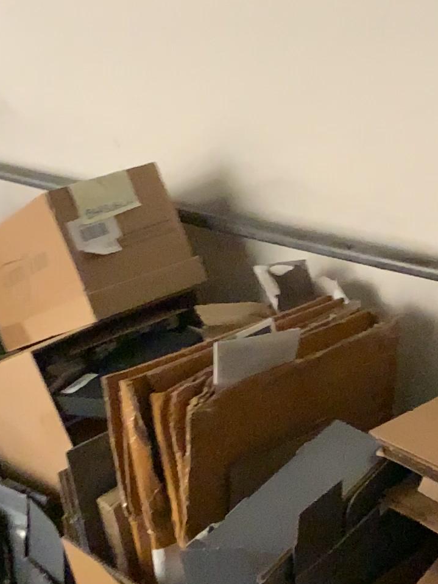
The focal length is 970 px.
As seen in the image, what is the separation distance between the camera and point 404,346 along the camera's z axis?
1.69 m

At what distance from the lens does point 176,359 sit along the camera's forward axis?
148cm

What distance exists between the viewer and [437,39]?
61.4 inches

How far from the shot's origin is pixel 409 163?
65.3 inches

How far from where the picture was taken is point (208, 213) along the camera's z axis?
6.58 feet

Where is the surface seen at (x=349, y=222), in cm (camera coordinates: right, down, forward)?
(24, -13, 177)

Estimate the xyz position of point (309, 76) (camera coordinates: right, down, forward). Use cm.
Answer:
(16, -38, 175)

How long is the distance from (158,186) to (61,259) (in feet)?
1.01

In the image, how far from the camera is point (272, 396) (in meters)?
1.44

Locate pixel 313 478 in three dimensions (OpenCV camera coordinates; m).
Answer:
(0.13, 0.26, 1.31)

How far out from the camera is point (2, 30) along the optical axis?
232cm

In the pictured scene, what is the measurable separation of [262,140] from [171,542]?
2.64 ft

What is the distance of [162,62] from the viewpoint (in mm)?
1992

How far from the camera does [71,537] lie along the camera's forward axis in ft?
5.66
